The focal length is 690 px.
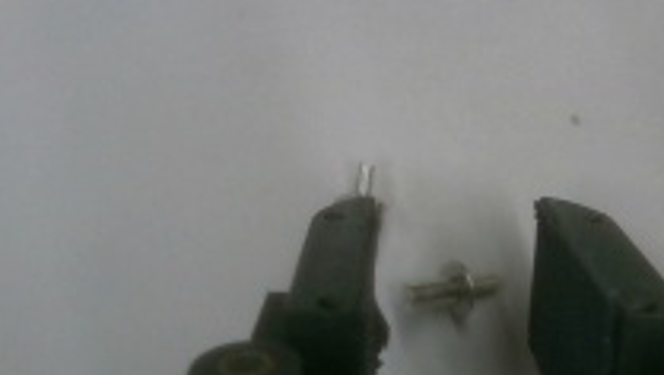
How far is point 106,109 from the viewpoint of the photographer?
0.13 meters

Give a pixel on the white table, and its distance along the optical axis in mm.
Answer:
(115, 17), 139 mm

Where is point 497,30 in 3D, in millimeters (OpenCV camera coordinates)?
(31, -29, 126)

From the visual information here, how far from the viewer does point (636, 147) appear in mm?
117

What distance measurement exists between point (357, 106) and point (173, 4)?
1.66 inches

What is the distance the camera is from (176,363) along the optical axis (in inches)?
4.76

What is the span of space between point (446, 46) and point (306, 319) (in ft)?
0.23

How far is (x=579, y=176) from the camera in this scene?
4.63 inches

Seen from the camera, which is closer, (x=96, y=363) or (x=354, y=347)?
(x=354, y=347)

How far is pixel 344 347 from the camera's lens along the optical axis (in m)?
0.07

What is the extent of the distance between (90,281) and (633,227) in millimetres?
96

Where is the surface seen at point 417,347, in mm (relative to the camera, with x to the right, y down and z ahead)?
(15, 27, 115)

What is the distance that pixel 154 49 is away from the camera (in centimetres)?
13.6

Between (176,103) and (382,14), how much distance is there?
0.138 feet

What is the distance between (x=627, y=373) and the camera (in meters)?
0.07

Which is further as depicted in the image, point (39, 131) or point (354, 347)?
point (39, 131)

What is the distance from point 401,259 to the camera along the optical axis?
0.12 meters
